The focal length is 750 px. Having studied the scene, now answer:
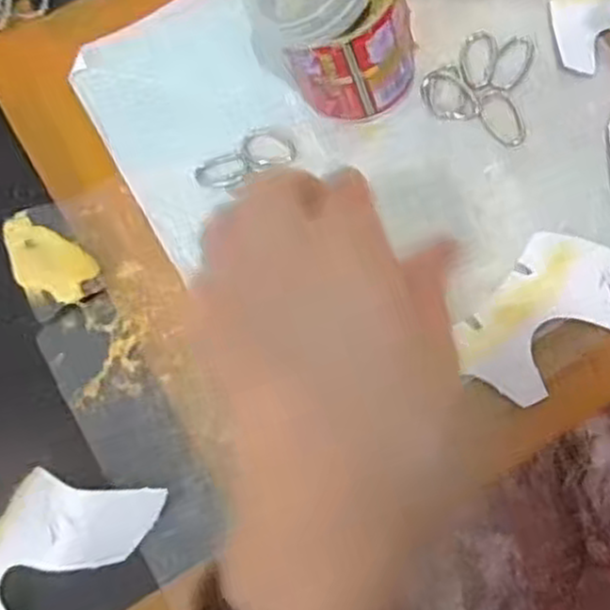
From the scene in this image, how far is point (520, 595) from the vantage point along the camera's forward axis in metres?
0.446

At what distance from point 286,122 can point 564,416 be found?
0.213 meters

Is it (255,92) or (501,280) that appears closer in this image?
(501,280)

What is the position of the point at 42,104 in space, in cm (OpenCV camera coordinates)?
(-13.6, -11.0, 46.4)

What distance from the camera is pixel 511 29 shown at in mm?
398

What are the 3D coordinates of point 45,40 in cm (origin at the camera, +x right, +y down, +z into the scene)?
(-13.7, -14.8, 47.3)

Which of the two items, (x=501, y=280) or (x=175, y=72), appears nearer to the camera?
(x=501, y=280)

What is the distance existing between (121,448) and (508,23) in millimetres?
299

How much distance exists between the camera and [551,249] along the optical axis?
357mm

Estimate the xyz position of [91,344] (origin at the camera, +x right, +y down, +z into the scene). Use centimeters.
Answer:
(-10.0, 2.1, 41.0)

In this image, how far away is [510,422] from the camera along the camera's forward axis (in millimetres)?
345

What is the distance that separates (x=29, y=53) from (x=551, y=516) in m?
0.430

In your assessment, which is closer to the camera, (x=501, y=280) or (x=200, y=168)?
(x=501, y=280)

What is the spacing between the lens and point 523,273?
0.358 m

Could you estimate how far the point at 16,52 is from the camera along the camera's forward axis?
0.472 meters

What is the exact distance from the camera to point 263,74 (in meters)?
0.424

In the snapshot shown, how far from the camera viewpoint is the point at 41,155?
45.2 centimetres

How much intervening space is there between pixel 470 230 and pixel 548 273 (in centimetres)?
4.8

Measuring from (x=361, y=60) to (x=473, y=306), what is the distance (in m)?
0.128

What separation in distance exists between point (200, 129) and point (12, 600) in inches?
9.70

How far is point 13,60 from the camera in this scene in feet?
1.540
